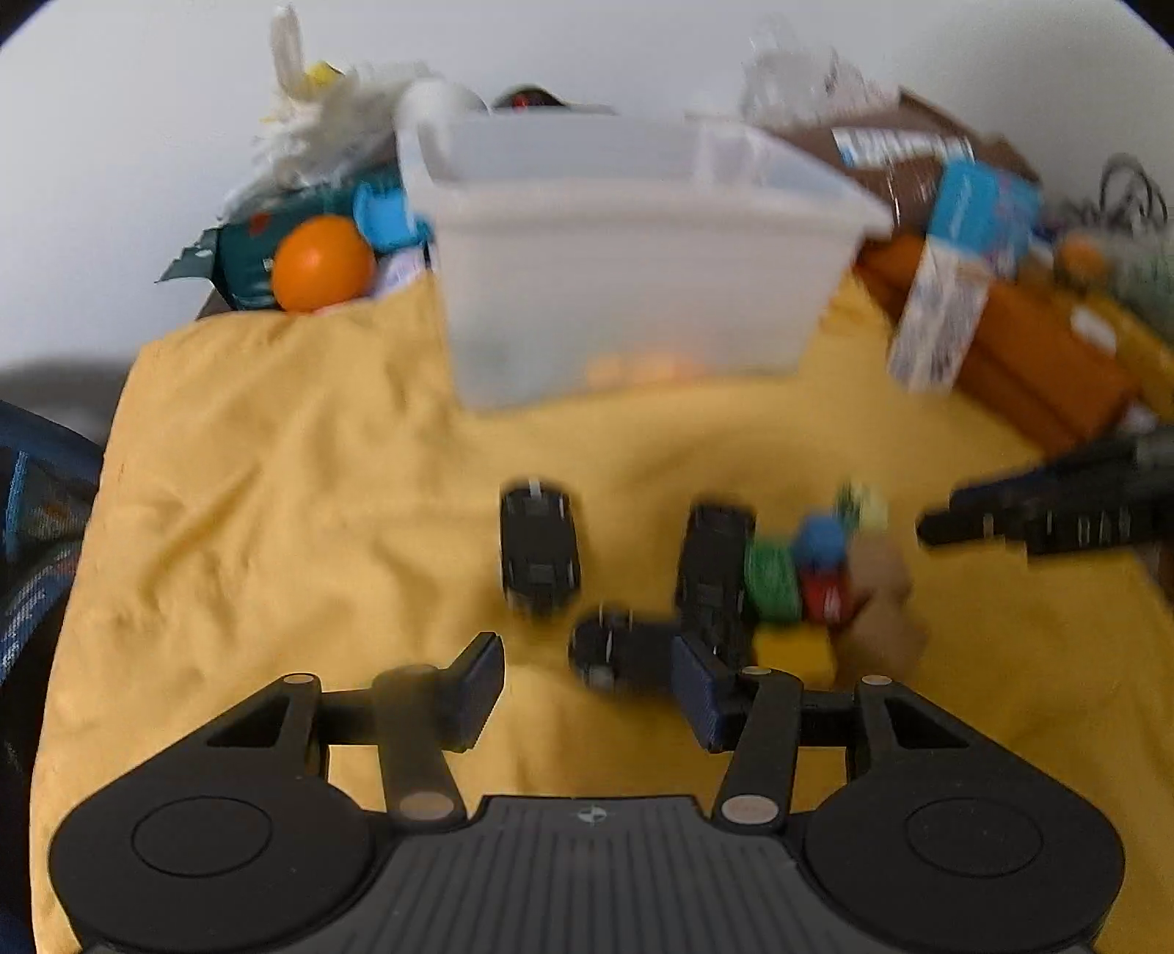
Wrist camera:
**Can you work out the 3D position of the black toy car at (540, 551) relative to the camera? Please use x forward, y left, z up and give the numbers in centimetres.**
[20.7, 1.8, -1.2]

